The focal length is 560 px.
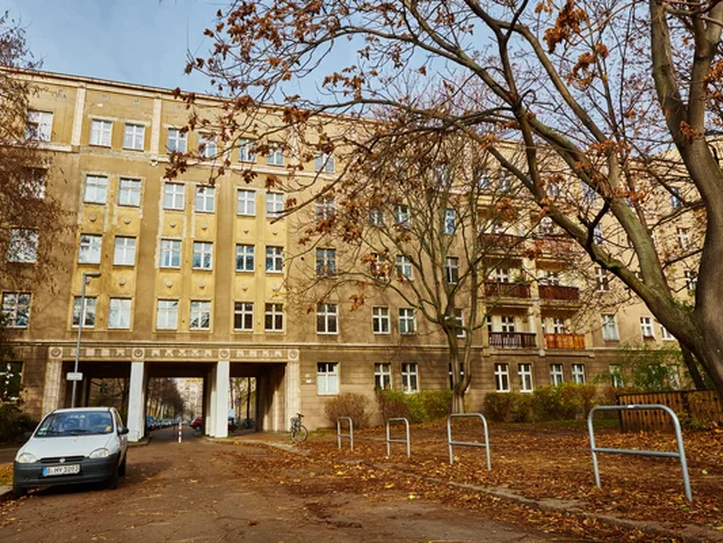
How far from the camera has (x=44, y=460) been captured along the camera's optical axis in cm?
940

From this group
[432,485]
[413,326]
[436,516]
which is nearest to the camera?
[436,516]

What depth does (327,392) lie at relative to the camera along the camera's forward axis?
30.8m

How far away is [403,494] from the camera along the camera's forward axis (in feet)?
27.3

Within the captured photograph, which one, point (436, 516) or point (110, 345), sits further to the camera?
point (110, 345)

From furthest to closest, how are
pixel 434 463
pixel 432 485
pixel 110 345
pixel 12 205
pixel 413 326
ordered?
pixel 413 326 → pixel 110 345 → pixel 12 205 → pixel 434 463 → pixel 432 485

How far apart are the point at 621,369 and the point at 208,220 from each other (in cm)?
2395

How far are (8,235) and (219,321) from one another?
50.9 ft

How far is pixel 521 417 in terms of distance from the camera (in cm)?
3215

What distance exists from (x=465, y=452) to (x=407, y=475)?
4.08 m

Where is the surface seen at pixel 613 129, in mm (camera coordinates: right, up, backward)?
(6085, 3422, -13661)

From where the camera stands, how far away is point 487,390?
3393 centimetres

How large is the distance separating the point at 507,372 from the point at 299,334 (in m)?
13.5

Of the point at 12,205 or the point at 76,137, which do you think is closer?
the point at 12,205

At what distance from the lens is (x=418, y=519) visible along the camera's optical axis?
6413 millimetres

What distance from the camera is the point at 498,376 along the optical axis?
3467cm

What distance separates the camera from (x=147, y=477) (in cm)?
1233

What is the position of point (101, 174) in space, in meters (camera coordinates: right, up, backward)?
(-14.10, 5.25, -29.91)

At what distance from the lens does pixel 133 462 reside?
54.7ft

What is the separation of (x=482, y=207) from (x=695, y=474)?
2529 cm

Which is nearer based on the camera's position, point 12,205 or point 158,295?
point 12,205

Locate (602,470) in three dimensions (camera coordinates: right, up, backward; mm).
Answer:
(3878, -3195, -9095)

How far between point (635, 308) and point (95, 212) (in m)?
35.8
